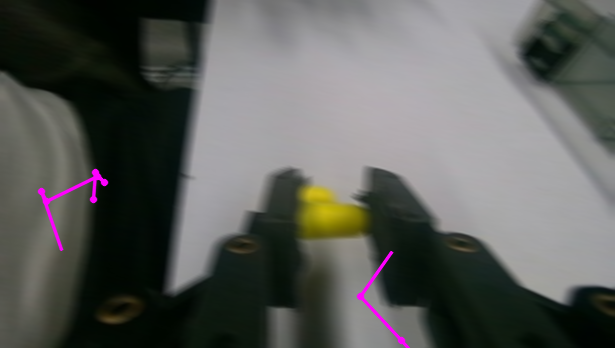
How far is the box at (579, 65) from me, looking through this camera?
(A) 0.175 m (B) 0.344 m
A
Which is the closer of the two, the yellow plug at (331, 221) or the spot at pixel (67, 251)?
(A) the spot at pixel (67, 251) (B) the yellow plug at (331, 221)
B
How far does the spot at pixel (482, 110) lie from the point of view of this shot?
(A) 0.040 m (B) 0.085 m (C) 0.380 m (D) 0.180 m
D
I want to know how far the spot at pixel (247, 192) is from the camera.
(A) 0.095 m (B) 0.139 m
B
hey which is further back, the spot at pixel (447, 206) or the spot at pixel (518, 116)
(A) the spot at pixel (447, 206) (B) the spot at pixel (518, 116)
B
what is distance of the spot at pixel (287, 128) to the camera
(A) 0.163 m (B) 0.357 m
A
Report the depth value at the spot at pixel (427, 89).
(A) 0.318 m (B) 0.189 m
B
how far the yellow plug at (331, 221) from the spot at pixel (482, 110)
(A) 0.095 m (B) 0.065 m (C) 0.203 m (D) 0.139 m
D
